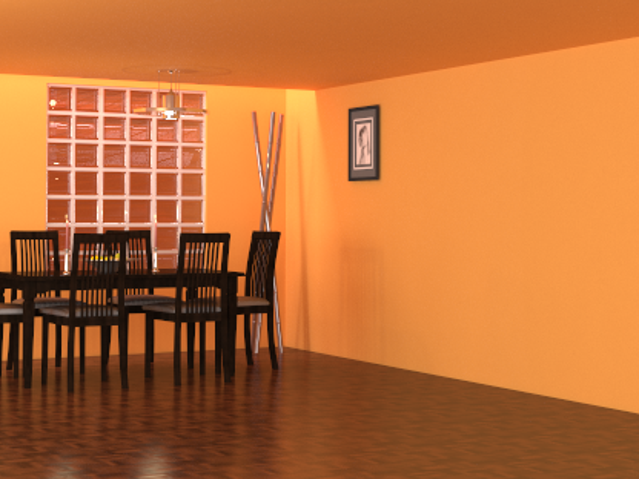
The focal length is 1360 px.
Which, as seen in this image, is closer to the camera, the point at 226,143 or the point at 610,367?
the point at 610,367

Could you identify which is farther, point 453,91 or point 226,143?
point 226,143

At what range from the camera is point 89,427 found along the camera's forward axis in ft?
19.0

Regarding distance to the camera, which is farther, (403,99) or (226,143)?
(226,143)

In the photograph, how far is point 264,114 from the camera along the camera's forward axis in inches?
363

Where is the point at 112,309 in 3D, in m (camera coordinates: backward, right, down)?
(-7.08, -1.06, 0.36)

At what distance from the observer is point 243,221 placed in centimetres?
917

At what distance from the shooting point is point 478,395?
6812 millimetres

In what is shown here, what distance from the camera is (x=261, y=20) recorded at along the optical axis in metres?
5.71

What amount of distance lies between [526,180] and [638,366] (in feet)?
3.95

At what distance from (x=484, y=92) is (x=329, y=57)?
87cm

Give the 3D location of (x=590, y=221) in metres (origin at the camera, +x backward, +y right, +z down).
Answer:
(-6.47, 1.29, -0.09)

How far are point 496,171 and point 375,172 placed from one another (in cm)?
121

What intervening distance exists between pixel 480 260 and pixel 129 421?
2237mm

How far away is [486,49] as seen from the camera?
6.67 m

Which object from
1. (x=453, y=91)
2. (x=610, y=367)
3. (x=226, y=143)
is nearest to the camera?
(x=610, y=367)

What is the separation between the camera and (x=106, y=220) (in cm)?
874

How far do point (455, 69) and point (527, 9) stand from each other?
212 centimetres

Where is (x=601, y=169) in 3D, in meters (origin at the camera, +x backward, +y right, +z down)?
(-6.39, 1.33, -0.33)

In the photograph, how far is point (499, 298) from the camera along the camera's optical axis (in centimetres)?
713

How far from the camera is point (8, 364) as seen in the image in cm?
792

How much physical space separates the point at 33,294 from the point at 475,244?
7.67ft

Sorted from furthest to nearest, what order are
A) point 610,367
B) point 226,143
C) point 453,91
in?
point 226,143
point 453,91
point 610,367
